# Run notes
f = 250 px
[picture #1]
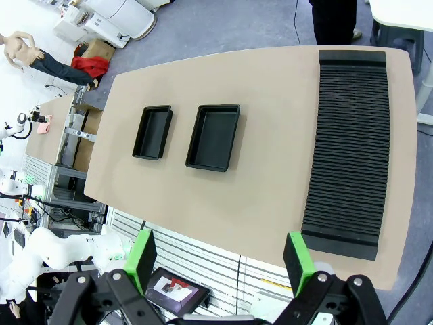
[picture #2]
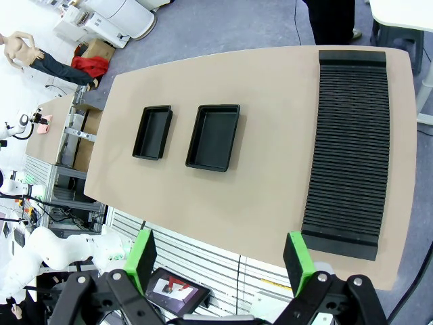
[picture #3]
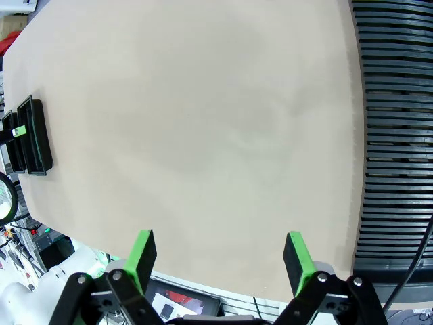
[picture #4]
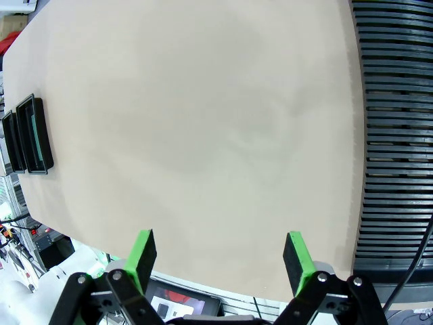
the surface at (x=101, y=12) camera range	0.306 m
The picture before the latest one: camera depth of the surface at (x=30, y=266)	1.337 m
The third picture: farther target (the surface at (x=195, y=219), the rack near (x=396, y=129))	the surface at (x=195, y=219)
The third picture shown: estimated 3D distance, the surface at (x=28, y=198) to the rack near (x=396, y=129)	0.951 m
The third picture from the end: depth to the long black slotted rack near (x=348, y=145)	0.485 m
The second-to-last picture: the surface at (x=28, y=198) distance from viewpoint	0.652 m
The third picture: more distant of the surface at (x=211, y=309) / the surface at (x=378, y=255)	the surface at (x=211, y=309)
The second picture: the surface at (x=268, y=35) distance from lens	1.684 m
